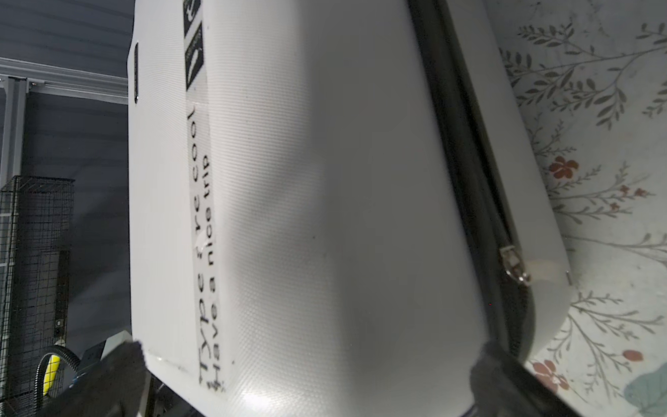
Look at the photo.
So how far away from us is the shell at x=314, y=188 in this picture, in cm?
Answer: The shell at x=314, y=188 sits about 10.9 centimetres away.
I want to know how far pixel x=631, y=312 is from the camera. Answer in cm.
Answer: I'd say 20.8 centimetres.
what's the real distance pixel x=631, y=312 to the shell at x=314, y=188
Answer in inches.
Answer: Roughly 8.1 inches.
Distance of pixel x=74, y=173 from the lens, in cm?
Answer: Roughly 70.8 centimetres from the viewpoint.
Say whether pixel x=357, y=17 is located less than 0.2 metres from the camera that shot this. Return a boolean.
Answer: true
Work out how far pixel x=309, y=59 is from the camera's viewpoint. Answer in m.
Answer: The depth is 0.115 metres.
